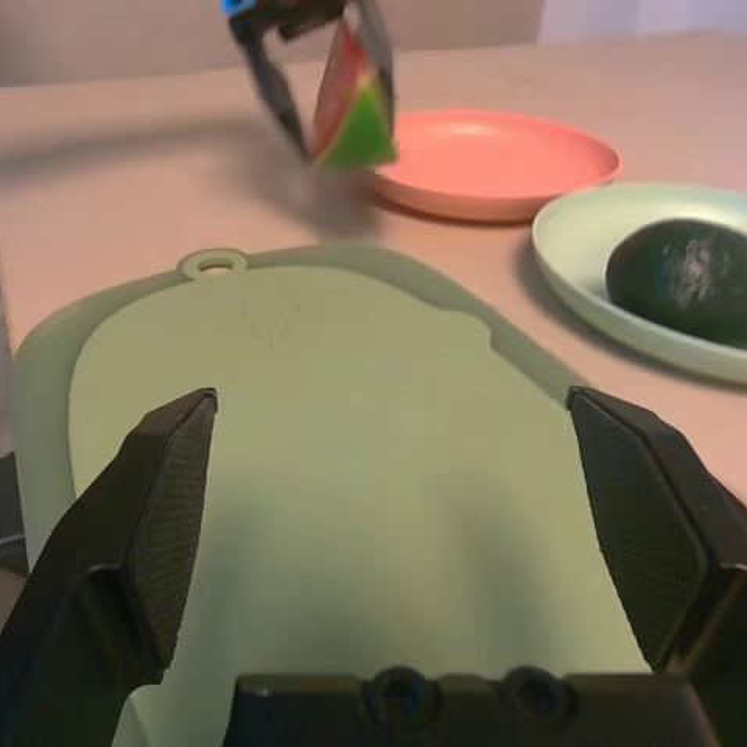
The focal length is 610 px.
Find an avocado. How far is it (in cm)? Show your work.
Pixel: (697, 279)
Edges: (706, 338), (738, 232)
Span in the image = √((738 − 706)² + (338 − 232)²) = 111 px
True span ≈ 4.7 cm
Distance = focal length × true span / span in the image = 610 × 4.7 / 111 = 25.8 cm
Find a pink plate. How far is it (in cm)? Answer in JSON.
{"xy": [469, 164], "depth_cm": 44.1}
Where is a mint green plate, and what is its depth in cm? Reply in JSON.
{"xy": [579, 229], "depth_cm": 35.2}
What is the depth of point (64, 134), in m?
0.510
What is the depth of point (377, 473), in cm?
21.3
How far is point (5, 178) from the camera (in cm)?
43.0
